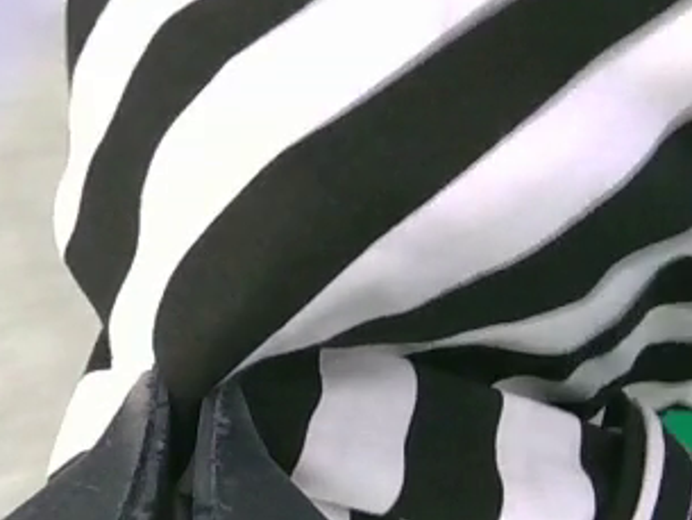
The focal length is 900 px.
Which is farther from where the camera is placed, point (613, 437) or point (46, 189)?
point (46, 189)

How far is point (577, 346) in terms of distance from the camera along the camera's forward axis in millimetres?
178

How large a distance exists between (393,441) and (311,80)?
67mm

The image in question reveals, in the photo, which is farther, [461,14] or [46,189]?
[46,189]

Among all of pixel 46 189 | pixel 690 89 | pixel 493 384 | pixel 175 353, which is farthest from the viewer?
pixel 46 189

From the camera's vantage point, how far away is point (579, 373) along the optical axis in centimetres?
19.1

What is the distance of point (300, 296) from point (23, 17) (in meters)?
0.529

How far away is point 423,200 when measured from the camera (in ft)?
0.462

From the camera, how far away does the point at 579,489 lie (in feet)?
0.620

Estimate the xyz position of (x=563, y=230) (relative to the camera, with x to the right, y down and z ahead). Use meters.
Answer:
(0.035, -0.005, 0.151)

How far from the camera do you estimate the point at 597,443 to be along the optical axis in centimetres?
19.4

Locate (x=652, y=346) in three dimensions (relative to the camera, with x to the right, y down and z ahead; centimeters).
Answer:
(6.8, 1.9, 20.9)

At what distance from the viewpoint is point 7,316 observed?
21.54 inches

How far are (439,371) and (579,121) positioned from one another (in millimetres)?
53

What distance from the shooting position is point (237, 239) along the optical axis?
0.137 metres

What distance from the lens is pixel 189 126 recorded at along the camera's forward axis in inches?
5.88

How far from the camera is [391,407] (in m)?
0.166

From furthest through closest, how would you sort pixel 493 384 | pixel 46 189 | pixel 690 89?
pixel 46 189, pixel 493 384, pixel 690 89

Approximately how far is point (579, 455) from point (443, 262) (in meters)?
0.069

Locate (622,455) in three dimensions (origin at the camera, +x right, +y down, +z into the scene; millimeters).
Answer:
(58, 42, 197)

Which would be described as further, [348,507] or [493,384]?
[493,384]

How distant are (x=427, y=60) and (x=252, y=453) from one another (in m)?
0.070

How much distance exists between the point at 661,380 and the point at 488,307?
0.086 m
